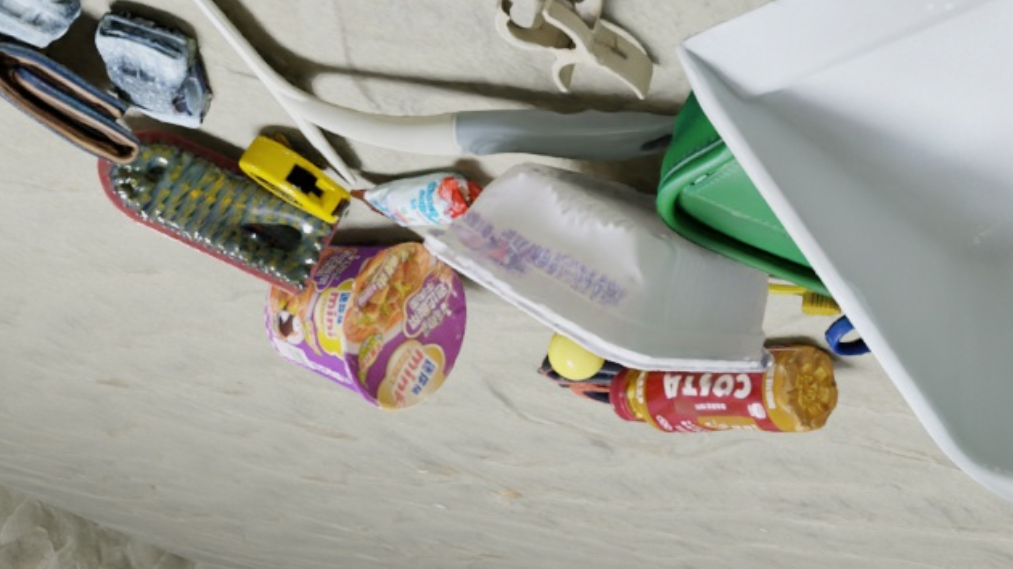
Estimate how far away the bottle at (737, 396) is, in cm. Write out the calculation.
Opposite edges: (607, 391), (837, 388)
Actual span across the view ~ 15.8 cm
Span in pixels = sqrt((837 - 607)**2 + (391 - 388)**2) = 230 px
Focal length ~ 1480 px
Distance from the camera = focal length * actual span / span in pixels = 1480 * 15.8 / 230 = 101.7 cm
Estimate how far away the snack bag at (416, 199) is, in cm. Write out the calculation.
Opposite edges: (369, 207), (482, 186)
Actual span across the view ~ 6.7 cm
Span in pixels = sqrt((482 - 369)**2 + (207 - 186)**2) = 115 px
Distance from the camera = focal length * actual span / span in pixels = 1480 * 6.7 / 115 = 86.2 cm
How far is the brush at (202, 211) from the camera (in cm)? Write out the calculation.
Opposite edges: (100, 160), (319, 263)
Actual span across the view ~ 14.9 cm
Span in pixels = sqrt((319 - 100)**2 + (263 - 160)**2) = 242 px
Distance from the camera = focal length * actual span / span in pixels = 1480 * 14.9 / 242 = 91.1 cm
